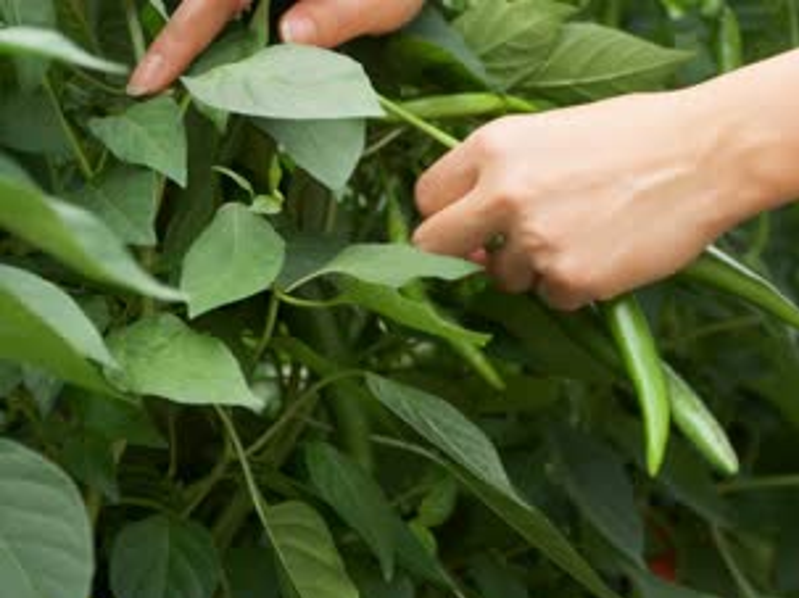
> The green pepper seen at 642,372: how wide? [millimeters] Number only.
14
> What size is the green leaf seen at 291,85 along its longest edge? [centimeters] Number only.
7.4
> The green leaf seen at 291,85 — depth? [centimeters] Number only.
128.0
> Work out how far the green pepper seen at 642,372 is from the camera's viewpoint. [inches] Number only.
54.1
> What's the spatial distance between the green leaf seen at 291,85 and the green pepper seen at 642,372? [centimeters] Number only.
19.8
